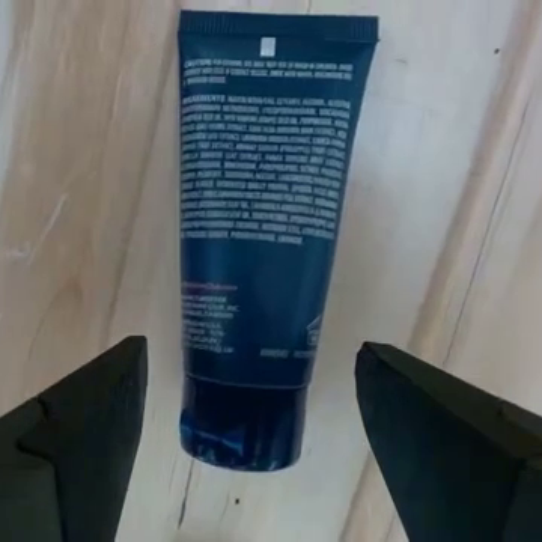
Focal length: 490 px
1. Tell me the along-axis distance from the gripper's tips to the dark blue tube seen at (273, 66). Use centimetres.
Along where the gripper points, the separation between its tips and the dark blue tube seen at (273, 66) is 2.1 centimetres.
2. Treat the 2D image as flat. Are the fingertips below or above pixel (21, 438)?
The fingertips appear above pixel (21, 438) in the 2D image.
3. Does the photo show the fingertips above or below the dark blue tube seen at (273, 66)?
The fingertips appear below the dark blue tube seen at (273, 66) in the photo.
